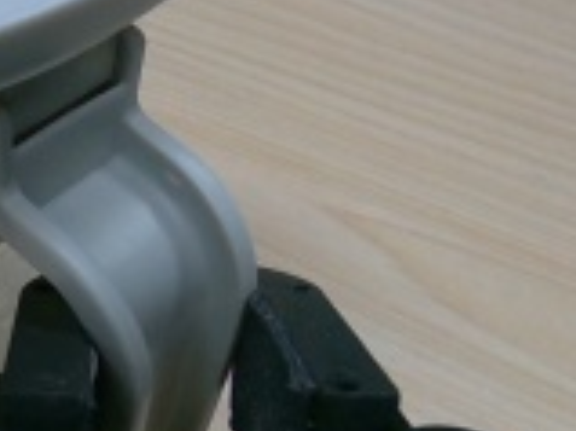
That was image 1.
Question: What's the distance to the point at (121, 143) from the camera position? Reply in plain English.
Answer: 8.9 cm, roughly.

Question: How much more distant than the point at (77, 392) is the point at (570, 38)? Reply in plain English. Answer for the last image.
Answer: The gap is 24.9 cm.

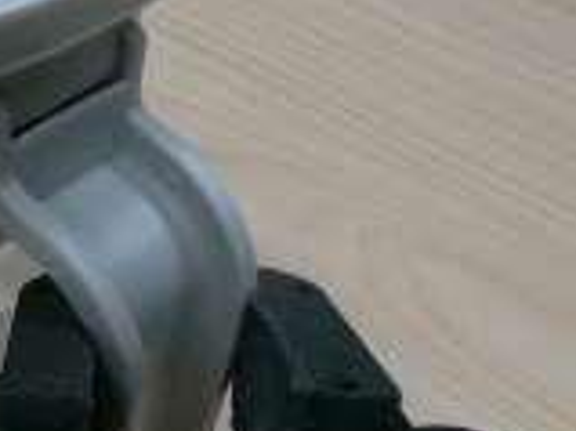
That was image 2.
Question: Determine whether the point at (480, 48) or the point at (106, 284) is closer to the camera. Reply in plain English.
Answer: That's the point at (106, 284).

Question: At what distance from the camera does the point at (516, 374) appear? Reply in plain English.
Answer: Close to 20.5 cm.

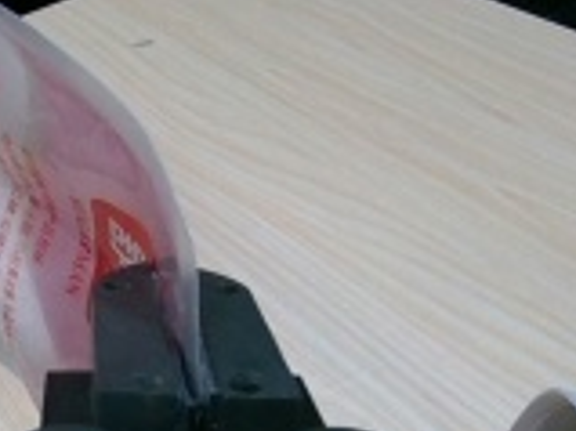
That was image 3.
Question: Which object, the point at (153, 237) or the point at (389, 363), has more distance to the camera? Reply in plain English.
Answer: My answer is the point at (389, 363).

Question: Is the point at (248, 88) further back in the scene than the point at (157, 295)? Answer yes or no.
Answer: Yes.

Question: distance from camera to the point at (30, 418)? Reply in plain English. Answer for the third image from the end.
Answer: It's roughly 7.0 cm from the lens.

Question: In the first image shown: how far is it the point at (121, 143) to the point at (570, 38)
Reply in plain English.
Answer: 26.5 cm or so.

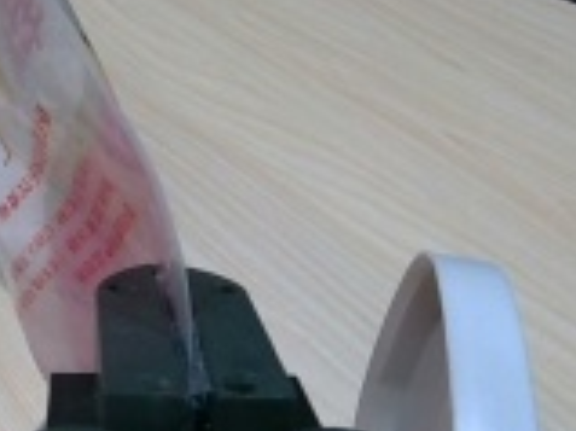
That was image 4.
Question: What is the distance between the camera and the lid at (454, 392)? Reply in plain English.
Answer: About 12.4 cm from the camera.

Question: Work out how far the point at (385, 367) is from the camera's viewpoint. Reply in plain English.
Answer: Estimated at 18.3 cm.

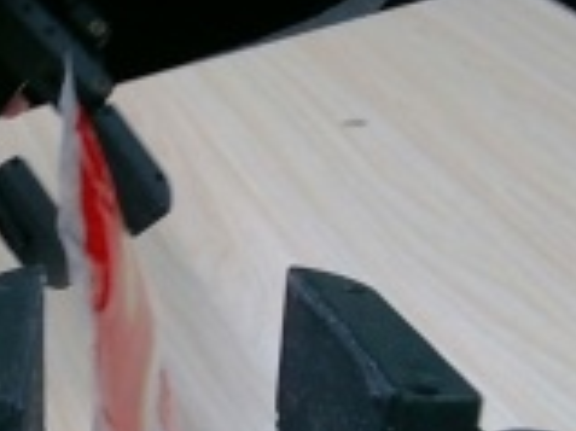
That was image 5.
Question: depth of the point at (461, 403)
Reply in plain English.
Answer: About 7.7 cm from the camera.

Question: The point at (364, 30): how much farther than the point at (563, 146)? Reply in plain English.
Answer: The point at (364, 30) sits 8.6 cm further back.

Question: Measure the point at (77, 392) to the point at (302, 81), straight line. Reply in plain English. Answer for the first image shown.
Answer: Around 19.9 cm, point to point.

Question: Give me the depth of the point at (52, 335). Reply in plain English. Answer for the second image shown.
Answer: The depth is 8.1 cm.

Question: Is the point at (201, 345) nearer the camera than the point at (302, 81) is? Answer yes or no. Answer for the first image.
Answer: Yes.

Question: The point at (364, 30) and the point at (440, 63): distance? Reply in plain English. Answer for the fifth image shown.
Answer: Roughly 6.3 cm in a straight line.

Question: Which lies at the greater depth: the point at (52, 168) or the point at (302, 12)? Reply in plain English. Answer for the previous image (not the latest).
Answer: The point at (302, 12) is the more distant one.

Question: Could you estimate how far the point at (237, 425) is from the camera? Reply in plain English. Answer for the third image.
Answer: Looks like 7.8 cm.

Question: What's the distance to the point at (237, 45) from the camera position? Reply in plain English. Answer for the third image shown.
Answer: 57.2 cm.

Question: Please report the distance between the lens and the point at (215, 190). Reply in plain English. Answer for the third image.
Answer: That's 44.8 cm.

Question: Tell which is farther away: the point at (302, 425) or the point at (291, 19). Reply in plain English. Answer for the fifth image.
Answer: The point at (291, 19) is the more distant one.

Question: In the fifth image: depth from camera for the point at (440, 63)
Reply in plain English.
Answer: Around 58.7 cm.

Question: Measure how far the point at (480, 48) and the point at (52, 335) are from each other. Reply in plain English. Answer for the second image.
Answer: I'd say 24.4 cm.

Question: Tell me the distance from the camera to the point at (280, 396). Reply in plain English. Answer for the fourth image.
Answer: 8.2 cm or so.

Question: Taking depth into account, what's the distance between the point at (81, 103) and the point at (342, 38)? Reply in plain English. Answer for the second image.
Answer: roughly 21.2 cm

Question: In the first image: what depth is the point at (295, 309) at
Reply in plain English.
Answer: Around 9.3 cm.

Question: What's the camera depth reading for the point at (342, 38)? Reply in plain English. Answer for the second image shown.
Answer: Estimated at 28.3 cm.

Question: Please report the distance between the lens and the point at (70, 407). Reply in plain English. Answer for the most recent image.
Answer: The camera is 35.0 cm from the point at (70, 407).

